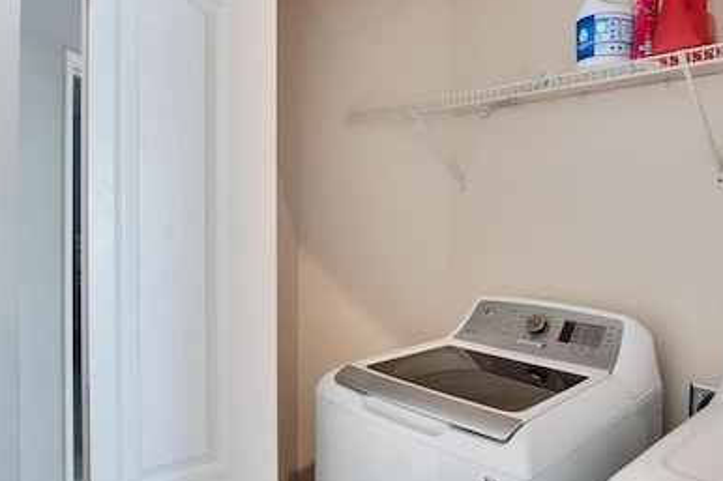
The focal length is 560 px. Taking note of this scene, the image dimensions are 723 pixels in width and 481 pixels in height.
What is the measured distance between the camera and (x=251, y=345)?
1464 millimetres

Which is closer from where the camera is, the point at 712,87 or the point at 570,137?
the point at 712,87

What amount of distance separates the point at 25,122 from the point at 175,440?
185 cm

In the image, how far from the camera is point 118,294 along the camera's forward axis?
1310 mm

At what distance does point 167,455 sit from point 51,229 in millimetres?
1792

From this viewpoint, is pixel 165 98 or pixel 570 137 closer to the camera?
pixel 165 98

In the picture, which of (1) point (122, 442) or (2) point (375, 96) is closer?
(1) point (122, 442)

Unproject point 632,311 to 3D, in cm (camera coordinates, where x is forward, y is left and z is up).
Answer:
(161, -83, -22)

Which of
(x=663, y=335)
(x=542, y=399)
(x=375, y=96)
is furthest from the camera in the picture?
(x=375, y=96)

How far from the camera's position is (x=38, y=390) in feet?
9.11

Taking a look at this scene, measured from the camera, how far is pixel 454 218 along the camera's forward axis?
2.20 meters

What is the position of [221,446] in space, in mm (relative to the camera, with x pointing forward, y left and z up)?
(1448, 325, -494)

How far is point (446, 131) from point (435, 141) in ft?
0.21

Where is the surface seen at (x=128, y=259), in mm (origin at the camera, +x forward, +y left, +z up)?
(1309, 497, -36)

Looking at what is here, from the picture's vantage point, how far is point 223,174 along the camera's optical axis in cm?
139

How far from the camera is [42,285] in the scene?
2.77 meters

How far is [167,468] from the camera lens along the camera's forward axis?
4.57 feet

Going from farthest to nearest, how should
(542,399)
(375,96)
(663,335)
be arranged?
1. (375,96)
2. (663,335)
3. (542,399)

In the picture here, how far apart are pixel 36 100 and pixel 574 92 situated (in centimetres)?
232

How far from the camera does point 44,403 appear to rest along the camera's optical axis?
2806mm

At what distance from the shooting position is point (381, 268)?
233 centimetres

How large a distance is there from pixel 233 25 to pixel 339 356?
1.49 metres

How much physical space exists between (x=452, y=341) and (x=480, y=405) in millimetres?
590
